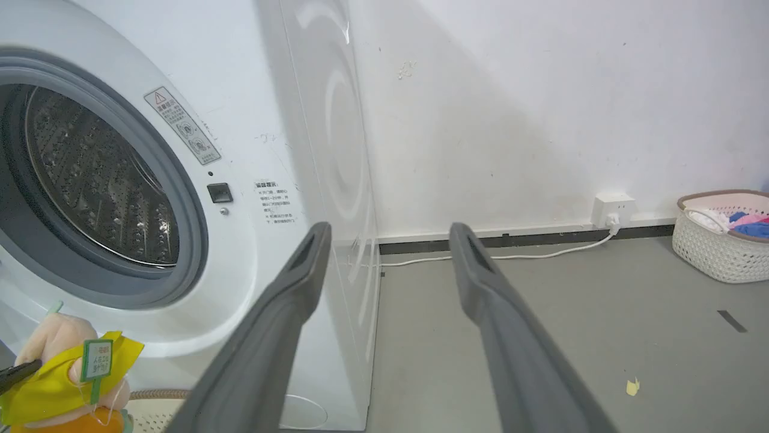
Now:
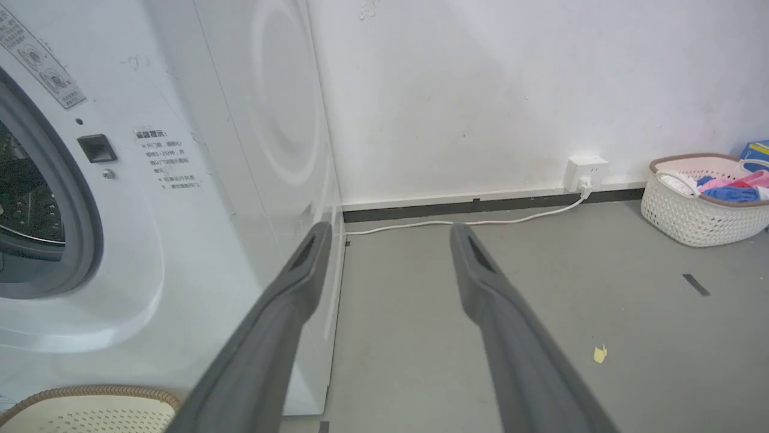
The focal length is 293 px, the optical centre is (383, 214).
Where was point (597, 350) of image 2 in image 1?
[629, 383]
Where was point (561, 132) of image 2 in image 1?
[586, 172]
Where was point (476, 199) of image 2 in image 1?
[505, 234]
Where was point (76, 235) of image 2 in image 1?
[188, 257]
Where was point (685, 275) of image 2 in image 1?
[720, 311]
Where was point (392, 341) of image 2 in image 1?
[427, 367]
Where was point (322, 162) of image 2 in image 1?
[365, 199]
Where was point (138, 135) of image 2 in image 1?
[257, 185]
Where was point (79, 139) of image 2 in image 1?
[208, 186]
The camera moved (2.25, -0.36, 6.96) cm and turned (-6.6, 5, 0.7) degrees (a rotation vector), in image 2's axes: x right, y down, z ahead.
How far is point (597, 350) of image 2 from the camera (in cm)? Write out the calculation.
Same point in image 1: (629, 383)
Lens distortion: too large to triangulate
Depth by eye ≈ 53.0 cm
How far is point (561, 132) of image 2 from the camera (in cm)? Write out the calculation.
Same point in image 1: (586, 172)
Lens distortion: small
With the camera's turn undone = (586, 172) rotated by (6.6, -5, -0.7) degrees = (554, 138)
Shift in x = 554 - 561 = -7 px, too small to triangulate
Depth by eye ≈ 75.5 cm
